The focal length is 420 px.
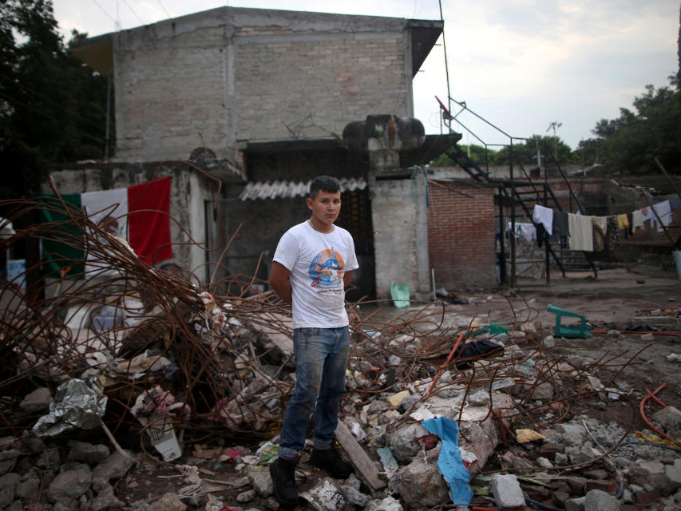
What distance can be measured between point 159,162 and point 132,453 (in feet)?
23.1

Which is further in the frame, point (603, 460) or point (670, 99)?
point (670, 99)

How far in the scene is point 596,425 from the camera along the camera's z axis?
2.82m

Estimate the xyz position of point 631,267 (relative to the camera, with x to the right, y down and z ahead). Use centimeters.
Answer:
(1006, 42, 1480)

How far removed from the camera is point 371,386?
11.9 feet

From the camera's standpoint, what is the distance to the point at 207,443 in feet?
9.92

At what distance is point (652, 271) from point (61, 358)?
543 inches

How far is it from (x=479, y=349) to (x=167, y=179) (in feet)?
20.8

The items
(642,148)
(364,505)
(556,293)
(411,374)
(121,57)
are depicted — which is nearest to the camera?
(364,505)

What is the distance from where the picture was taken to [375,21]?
38.0ft

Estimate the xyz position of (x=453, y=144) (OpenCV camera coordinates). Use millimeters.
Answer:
(2429, -2415, 9161)

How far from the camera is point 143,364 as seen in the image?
11.2 ft

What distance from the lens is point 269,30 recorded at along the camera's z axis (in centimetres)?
1165

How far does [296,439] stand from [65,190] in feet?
27.1

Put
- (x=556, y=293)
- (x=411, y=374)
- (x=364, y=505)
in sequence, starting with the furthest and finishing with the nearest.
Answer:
(x=556, y=293) > (x=411, y=374) > (x=364, y=505)

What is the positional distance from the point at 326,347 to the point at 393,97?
1059cm

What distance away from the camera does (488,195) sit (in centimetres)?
1160

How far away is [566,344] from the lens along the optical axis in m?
4.59

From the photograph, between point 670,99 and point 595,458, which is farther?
point 670,99

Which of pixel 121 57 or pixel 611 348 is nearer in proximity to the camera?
pixel 611 348

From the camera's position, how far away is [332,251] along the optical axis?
7.81ft

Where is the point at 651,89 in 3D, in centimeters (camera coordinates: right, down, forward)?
(2064, -1104, 2851)

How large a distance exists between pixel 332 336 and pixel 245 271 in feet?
29.2
